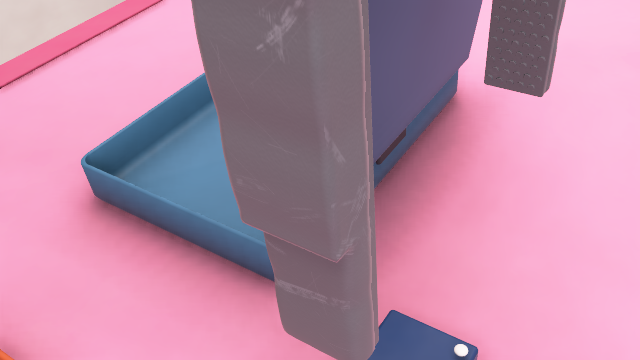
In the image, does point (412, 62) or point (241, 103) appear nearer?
point (241, 103)

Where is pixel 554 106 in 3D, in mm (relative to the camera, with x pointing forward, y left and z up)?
(425, -165, 52)

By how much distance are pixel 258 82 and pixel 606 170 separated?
0.327 meters

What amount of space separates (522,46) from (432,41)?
0.380 ft

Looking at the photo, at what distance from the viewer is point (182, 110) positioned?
0.433 metres

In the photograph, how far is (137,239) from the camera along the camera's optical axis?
35.6cm

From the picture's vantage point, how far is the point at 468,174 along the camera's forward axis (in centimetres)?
37.6

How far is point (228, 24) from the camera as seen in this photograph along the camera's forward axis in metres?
0.095

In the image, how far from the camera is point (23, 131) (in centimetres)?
45.8

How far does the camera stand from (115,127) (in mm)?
452

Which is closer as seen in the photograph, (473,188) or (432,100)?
(473,188)

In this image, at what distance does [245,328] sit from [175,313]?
39 millimetres

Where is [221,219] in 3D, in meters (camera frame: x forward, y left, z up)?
(0.359, 0.058, -0.023)

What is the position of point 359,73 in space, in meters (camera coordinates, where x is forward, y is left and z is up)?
(0.100, -0.007, 0.018)

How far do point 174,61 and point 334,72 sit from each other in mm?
459

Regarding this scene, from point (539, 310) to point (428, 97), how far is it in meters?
0.148

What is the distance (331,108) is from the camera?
0.096m

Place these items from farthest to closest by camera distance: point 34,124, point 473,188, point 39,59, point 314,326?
point 39,59 > point 34,124 > point 473,188 > point 314,326

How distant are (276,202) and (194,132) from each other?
32.9 centimetres

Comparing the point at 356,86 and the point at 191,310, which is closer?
the point at 356,86

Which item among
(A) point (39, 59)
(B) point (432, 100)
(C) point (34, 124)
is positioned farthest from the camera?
(A) point (39, 59)

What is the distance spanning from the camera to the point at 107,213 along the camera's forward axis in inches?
14.83

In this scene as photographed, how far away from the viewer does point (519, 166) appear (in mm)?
378
